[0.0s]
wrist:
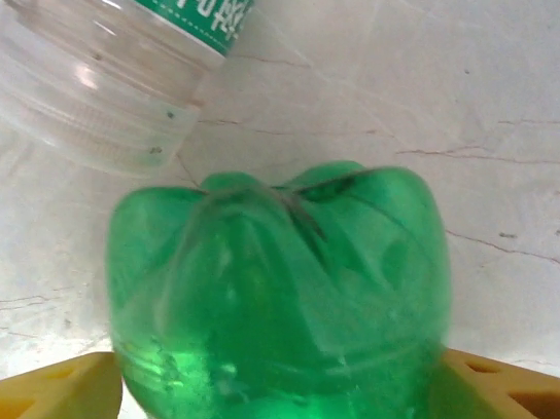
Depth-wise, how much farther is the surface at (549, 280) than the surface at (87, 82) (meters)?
0.043 metres.
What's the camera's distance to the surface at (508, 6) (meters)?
0.105 metres.
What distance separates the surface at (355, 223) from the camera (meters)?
0.083 metres.
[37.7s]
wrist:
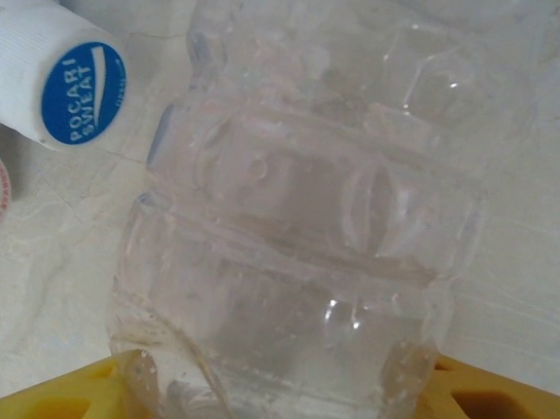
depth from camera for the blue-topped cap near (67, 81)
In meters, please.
0.085 metres.
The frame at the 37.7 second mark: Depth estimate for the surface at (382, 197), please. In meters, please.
0.106 metres.
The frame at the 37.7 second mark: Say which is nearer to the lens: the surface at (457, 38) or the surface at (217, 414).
The surface at (217, 414).
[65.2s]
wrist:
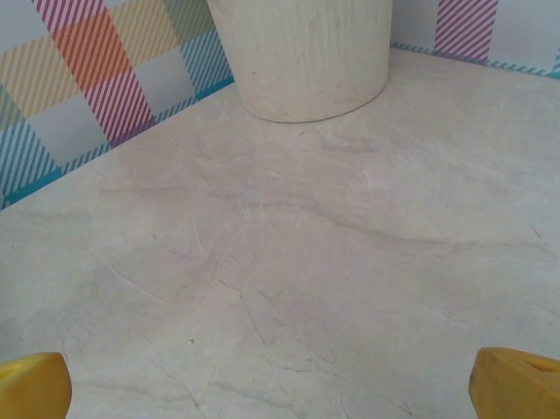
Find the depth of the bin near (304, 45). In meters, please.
0.472 metres.
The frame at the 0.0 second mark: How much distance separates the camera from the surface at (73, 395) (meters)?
0.070 metres.
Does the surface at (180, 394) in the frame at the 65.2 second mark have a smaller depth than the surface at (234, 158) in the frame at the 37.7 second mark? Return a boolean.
False
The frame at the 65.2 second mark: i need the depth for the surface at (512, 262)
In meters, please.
0.331 metres.
